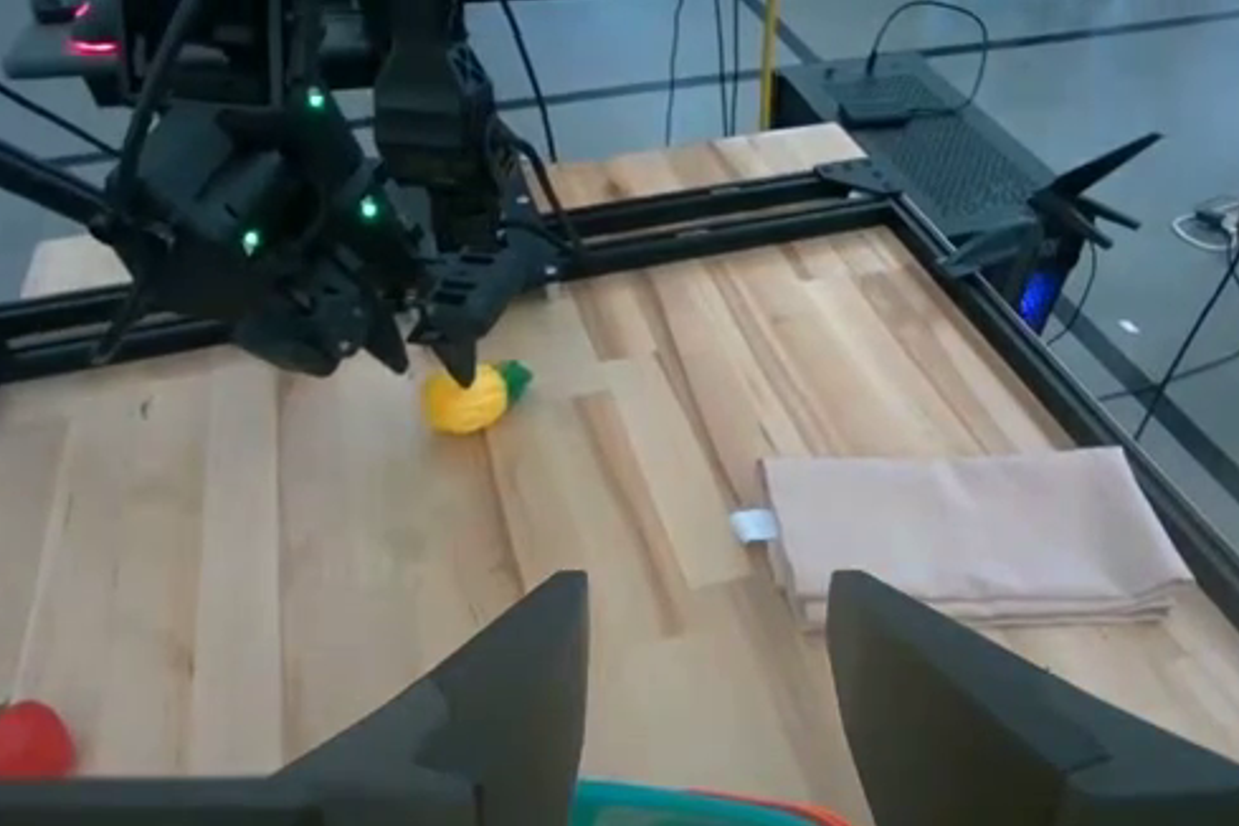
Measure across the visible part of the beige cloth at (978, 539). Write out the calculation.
Physical size ≈ 23.1 cm
Opposite edges: (771, 546), (1163, 533)
Size in the image = √((1163 − 771)² + (546 − 533)²) = 392 px
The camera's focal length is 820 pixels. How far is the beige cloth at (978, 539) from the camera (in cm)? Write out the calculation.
Distance from the camera = focal length × physical size / size in the image = 820 × 23.1 / 392 = 48.3 cm
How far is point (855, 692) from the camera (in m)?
0.10
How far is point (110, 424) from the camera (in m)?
0.57
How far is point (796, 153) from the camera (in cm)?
80.8
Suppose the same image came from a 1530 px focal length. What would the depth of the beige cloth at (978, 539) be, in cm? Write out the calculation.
Distance from the camera = focal length × physical size / size in the image = 1530 × 23.1 / 392 = 90.2 cm
